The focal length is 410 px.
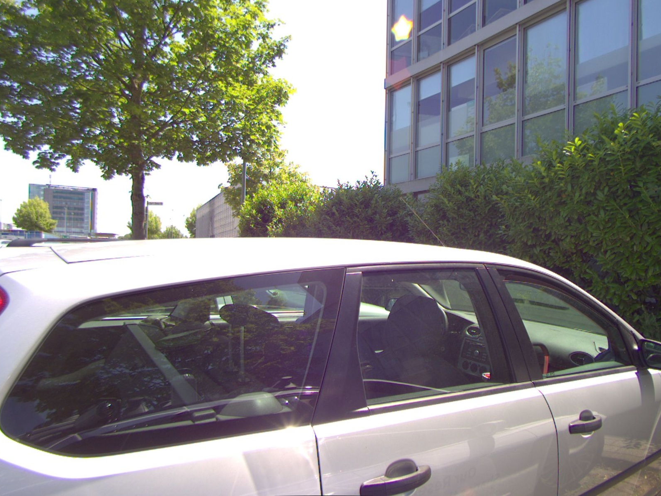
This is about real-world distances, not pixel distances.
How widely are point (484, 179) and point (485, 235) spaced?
92 cm

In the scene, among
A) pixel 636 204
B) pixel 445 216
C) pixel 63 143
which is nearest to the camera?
pixel 636 204

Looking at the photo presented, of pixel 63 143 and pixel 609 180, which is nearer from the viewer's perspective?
pixel 609 180

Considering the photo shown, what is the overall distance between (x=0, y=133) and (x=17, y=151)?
0.45 m

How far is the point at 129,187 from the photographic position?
8.92 m

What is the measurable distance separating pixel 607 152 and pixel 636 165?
338 mm

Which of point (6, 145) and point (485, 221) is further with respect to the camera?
point (6, 145)

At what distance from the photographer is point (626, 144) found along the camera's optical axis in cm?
464

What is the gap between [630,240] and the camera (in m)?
4.53

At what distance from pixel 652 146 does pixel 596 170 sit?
56 centimetres

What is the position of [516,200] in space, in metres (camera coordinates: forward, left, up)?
(5.59, -2.55, 0.62)

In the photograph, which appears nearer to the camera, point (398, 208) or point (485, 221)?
point (485, 221)

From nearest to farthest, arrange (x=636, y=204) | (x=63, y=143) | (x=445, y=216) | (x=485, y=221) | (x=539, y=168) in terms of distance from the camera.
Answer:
(x=636, y=204) < (x=539, y=168) < (x=485, y=221) < (x=445, y=216) < (x=63, y=143)

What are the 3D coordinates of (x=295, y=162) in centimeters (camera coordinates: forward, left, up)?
(2005, 172, 407)

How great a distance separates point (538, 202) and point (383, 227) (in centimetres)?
397

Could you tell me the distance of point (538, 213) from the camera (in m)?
5.35

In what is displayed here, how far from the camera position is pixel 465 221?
714 cm

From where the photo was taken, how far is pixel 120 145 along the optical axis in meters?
8.92

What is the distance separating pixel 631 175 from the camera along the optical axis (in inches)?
190

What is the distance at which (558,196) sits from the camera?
5.14m

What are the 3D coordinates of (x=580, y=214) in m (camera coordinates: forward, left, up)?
(5.10, -3.12, 0.40)

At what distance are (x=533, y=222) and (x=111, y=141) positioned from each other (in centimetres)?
812

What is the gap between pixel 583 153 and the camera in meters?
4.92
